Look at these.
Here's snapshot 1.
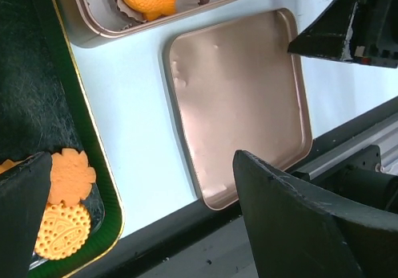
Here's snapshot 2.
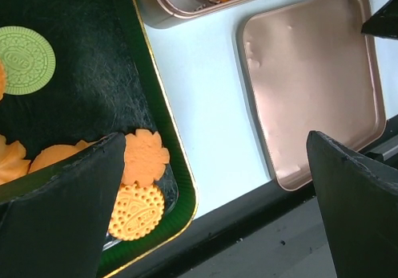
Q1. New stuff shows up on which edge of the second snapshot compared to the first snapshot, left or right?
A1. Left.

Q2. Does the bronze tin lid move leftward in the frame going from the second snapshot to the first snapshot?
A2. Yes.

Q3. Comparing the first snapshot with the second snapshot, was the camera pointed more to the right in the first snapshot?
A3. Yes.

